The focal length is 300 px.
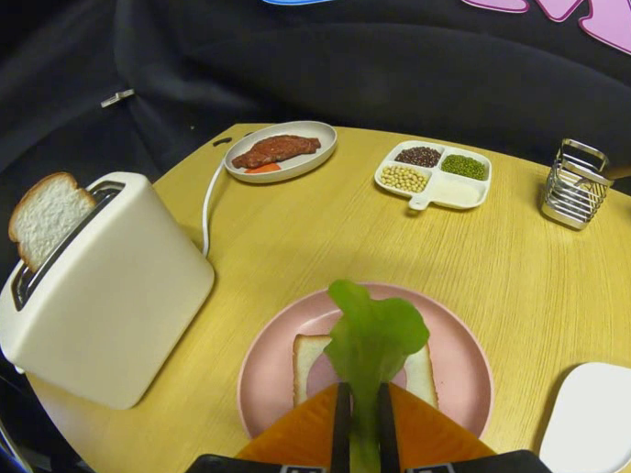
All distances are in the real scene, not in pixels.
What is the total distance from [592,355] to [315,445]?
0.292 m

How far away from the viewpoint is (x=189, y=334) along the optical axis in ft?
0.938

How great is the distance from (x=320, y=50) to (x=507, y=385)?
0.698 meters

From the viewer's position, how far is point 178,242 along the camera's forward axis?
0.262m

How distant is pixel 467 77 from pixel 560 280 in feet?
1.424

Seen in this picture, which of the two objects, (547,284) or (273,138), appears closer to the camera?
(547,284)

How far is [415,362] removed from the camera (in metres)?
0.203

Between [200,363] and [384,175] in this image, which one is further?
[384,175]

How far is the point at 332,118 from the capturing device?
64.6cm

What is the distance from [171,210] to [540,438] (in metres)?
0.602

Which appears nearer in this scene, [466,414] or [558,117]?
[466,414]

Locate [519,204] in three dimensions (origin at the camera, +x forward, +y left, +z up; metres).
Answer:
(0.356, -0.285, 0.060)

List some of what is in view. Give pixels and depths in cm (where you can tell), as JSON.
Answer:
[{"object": "white tray", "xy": [598, 421], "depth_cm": 12.1}, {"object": "white toaster", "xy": [112, 292], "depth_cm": 19.9}, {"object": "round wooden table", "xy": [525, 274], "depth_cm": 26.9}, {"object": "green leaf", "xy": [373, 338]}, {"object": "pink plate", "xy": [456, 338], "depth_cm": 21.4}, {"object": "wire rack", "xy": [575, 184]}]

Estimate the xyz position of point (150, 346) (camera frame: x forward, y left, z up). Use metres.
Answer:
(0.239, 0.163, -0.112)

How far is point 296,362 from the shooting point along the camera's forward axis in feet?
0.733

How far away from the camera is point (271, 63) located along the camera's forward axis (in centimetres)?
58.7

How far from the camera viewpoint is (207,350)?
0.268 metres

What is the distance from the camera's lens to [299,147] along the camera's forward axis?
521mm
